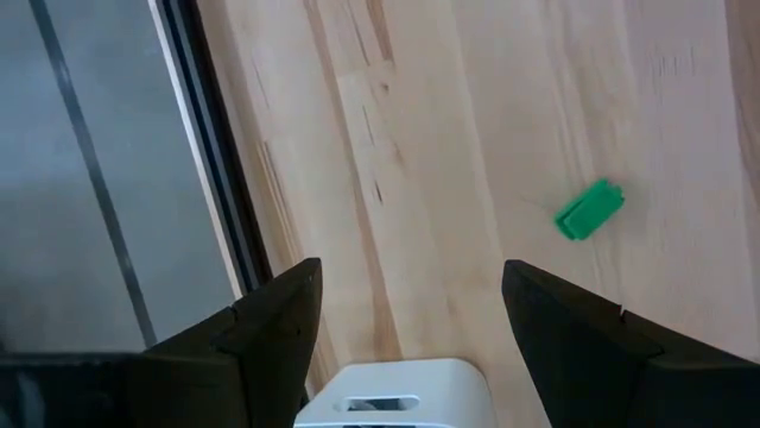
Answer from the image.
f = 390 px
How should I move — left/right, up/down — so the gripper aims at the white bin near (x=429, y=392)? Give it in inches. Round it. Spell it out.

one inch right, five inches down

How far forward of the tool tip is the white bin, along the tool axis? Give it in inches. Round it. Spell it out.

four inches

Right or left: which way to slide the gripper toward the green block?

right

